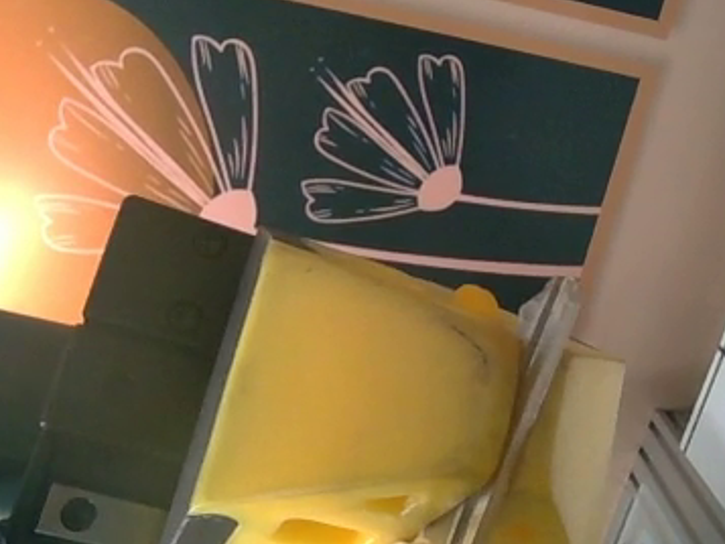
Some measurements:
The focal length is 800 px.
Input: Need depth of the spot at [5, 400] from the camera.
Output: about 18.4 cm
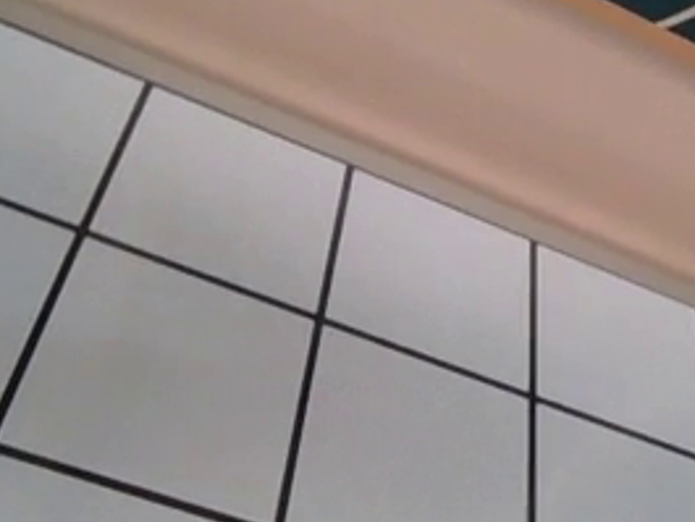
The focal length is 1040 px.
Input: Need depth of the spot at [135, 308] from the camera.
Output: about 39.8 cm
